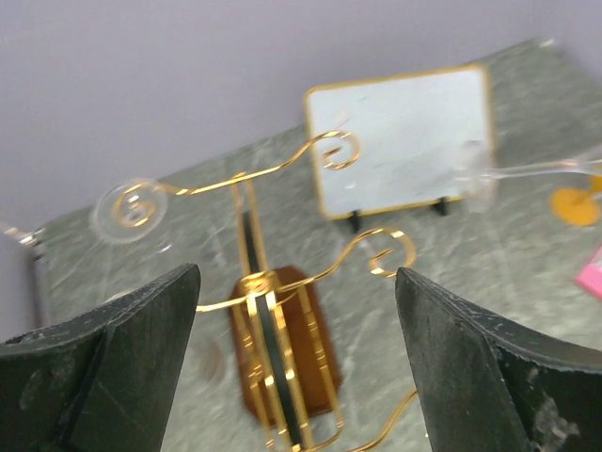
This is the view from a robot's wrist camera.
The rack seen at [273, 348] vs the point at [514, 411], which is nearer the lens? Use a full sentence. Between the rack seen at [273, 348] and the point at [514, 411], the one closer to the camera is the point at [514, 411].
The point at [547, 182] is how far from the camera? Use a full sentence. The estimated depth of the point at [547, 182] from the camera is 640 mm.
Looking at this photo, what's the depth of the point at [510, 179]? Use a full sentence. From the lens, the point at [510, 179] is about 647 mm away.
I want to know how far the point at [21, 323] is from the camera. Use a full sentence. From the viewpoint of this photo, the point at [21, 323] is 556 mm away.
